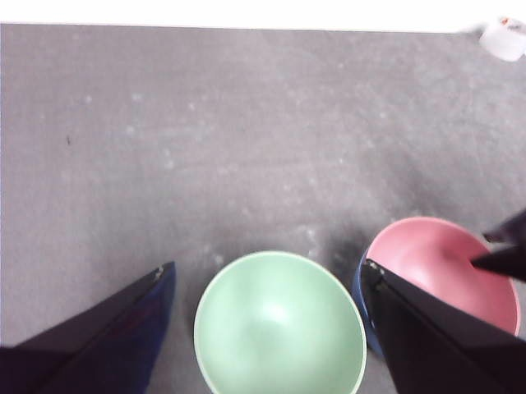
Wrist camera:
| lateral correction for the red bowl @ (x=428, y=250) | Right by 181 millimetres. |
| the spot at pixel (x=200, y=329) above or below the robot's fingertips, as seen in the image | Below. |
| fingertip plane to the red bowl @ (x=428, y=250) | 263 millimetres. |
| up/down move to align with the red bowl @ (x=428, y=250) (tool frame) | Down by 134 millimetres. |
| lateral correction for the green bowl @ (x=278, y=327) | Right by 9 millimetres. |
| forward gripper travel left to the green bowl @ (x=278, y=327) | 200 millimetres. |
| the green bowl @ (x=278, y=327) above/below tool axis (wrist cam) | Down by 190 millimetres. |
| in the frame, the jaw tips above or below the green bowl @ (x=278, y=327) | Above. |
